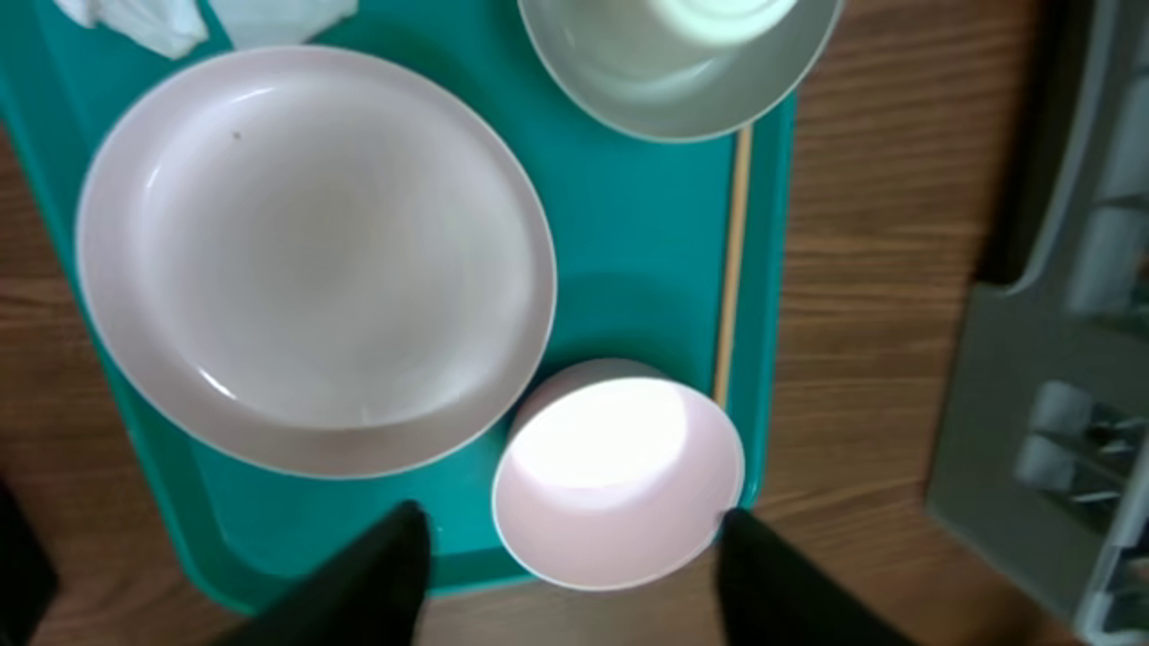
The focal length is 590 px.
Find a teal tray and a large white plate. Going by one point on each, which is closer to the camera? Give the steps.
Teal tray: pixel (261, 521), depth: about 30.1 cm
Large white plate: pixel (316, 252), depth: about 24.6 cm
Depths: 24.6 < 30.1
Closer to the camera: large white plate
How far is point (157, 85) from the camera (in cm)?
22.1
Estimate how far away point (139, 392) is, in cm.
25.4
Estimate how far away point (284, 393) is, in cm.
27.0
